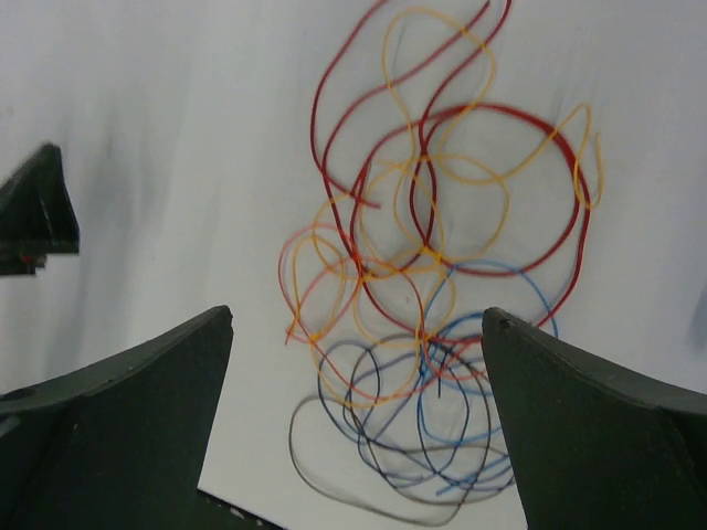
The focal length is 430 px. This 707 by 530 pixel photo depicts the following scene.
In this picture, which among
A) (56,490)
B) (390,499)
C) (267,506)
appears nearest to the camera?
(56,490)

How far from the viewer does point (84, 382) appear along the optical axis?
8.3 centimetres

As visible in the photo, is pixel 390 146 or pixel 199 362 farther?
pixel 390 146

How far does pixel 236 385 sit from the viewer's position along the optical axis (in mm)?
415

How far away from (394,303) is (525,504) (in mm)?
259

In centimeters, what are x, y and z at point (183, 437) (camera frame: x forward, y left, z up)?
(11.0, 4.5, -4.4)

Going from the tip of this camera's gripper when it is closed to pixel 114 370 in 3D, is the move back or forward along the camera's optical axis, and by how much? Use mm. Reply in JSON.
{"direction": "back", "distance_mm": 60}

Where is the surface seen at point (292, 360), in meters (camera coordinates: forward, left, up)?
(0.397, 0.061, -0.085)

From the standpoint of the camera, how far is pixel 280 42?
0.380m

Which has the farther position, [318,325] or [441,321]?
[318,325]

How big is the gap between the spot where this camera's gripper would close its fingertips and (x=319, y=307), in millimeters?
240

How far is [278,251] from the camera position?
1.291 ft

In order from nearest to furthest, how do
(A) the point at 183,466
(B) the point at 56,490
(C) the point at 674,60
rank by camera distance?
1. (B) the point at 56,490
2. (A) the point at 183,466
3. (C) the point at 674,60

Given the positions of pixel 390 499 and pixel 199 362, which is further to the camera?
pixel 390 499

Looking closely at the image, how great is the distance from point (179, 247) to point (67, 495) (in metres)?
0.380

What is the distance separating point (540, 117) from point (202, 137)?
0.297 meters

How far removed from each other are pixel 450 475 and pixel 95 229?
0.422 m

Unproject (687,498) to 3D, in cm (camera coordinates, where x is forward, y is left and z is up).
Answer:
(6.0, -4.6, -3.2)

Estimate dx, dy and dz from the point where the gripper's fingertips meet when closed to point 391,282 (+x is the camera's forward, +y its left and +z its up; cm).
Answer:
(21.8, -2.9, 0.5)

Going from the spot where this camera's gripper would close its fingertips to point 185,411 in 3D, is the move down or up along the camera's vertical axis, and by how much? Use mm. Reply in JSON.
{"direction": "down", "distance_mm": 20}

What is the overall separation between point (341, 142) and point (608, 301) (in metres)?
0.248

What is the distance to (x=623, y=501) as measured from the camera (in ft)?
0.234

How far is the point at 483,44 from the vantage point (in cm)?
33.6

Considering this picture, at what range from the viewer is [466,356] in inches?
13.97

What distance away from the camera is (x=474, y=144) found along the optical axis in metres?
0.343

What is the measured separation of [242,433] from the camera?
0.417 m

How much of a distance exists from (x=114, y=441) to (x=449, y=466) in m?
0.339
